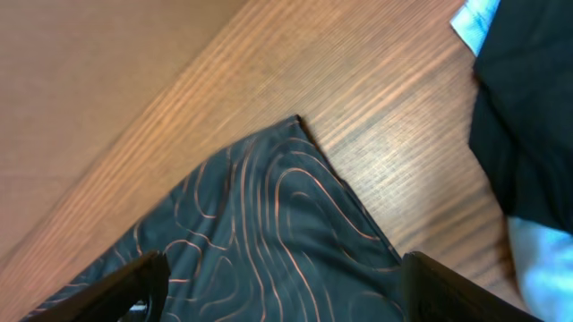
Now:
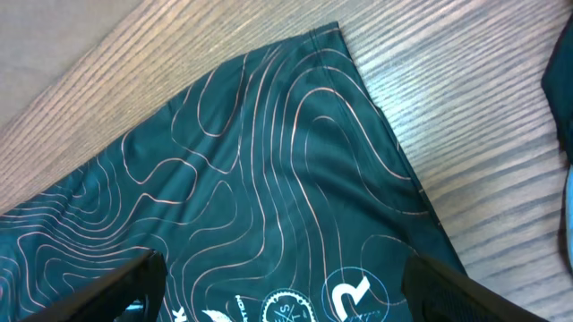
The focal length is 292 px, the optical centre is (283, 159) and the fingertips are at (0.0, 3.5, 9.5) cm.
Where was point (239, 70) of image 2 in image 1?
[225, 160]
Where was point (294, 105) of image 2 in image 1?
[273, 185]
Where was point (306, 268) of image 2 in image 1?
out of view
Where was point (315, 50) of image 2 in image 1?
[283, 139]
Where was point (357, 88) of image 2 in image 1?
[322, 166]
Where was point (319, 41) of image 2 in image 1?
[285, 132]
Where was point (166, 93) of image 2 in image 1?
[169, 184]
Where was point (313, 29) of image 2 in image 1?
[280, 121]
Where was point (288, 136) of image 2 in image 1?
[273, 212]
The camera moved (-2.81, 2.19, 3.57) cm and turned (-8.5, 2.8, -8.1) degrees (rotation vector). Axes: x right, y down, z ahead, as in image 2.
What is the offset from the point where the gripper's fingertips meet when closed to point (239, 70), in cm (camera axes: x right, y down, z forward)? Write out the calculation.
Same point in image 1: (225, 160)
Lens distortion: small
Corrected for the turn = (225, 160) rotated by (8.5, -2.8, 8.1) degrees = (213, 107)
Parallax in y = 107 - 70 = 37 px
Pixels from centre = 107 - 159 = -52 px
Depth = (focal length * move down - pixels from centre * move ahead) / parallax = (292 * 2.19 - (-52) * 3.57) / 37 = (639.48 - (-185.64)) / 37 = 825.12 / 37 = 22.3 cm
Right of the camera = (x - centre x) * depth / focal length = (239 - 283) * 22.3 / 292 = -3.4 cm
Down from the camera = (y - centre y) * depth / focal length = (70 - 159) * 22.3 / 292 = -6.8 cm
Offset = (right, down, depth) - fingertips = (-3.4, -6.8, 22.3) - (0.0, 3.5, 9.5) = (-3.4, -10.3, 12.8) cm
If I closed now, would that point be between the fingertips? no
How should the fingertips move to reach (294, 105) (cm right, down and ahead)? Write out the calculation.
Same point in image 1: (273, 185)
Lens distortion: small
Corrected for the turn = (273, 185) rotated by (8.5, -2.8, 8.1) degrees = (258, 139)
Parallax in x = 258 - 294 = -36 px
Pixels from centre = 258 - 283 = -25 px
Depth = (focal length * move right - pixels from centre * move ahead) / parallax = (292 * (-2.81) - (-25) * 3.57) / (-36) = (-820.52 - (-89.25)) / (-36) = -731.27 / (-36) = 20.3 cm
Right of the camera = (x - centre x) * depth / focal length = (294 - 283) * 20.3 / 292 = 0.8 cm
Down from the camera = (y - centre y) * depth / focal length = (105 - 159) * 20.3 / 292 = -3.8 cm
Offset = (right, down, depth) - fingertips = (0.8, -3.8, 20.3) - (0.0, 3.5, 9.5) = (0.8, -7.3, 10.8) cm
If I closed now, would that point be between the fingertips? no
